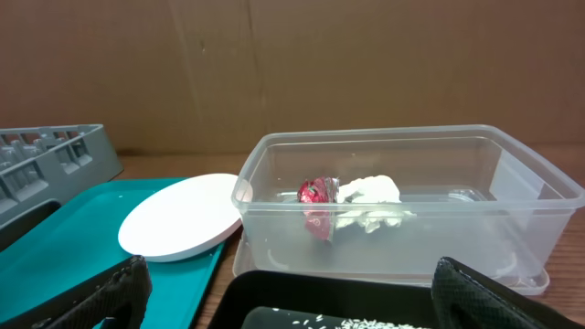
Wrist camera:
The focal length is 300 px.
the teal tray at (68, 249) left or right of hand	left
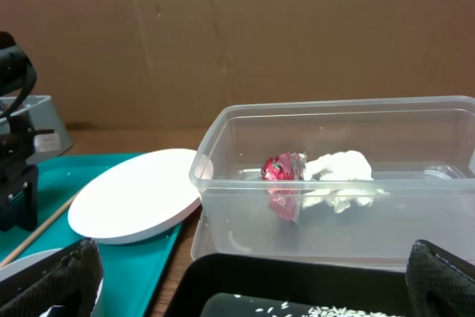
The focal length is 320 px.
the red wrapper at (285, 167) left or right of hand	right
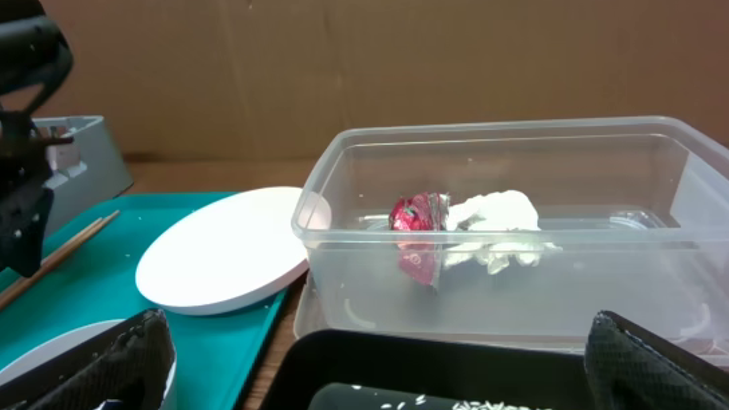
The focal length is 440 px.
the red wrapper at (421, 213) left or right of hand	right
